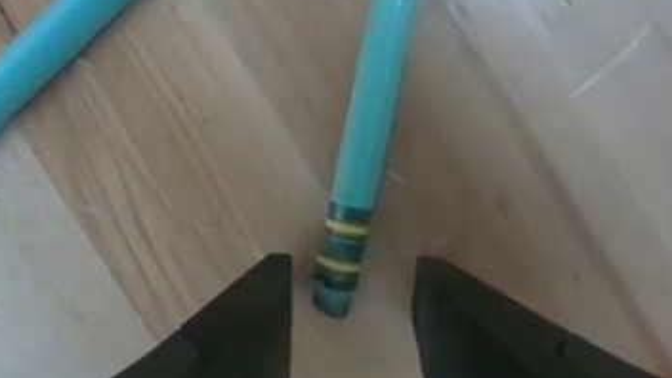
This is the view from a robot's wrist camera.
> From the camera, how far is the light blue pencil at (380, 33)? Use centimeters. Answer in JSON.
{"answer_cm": 10}
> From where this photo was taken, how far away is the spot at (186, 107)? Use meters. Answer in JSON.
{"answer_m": 0.11}
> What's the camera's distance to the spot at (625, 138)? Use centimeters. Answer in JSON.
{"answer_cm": 10}
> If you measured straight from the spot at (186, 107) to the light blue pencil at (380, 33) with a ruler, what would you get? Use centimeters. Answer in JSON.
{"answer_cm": 4}
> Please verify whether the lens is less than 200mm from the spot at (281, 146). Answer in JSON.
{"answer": true}
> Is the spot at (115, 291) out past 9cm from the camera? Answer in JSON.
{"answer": true}
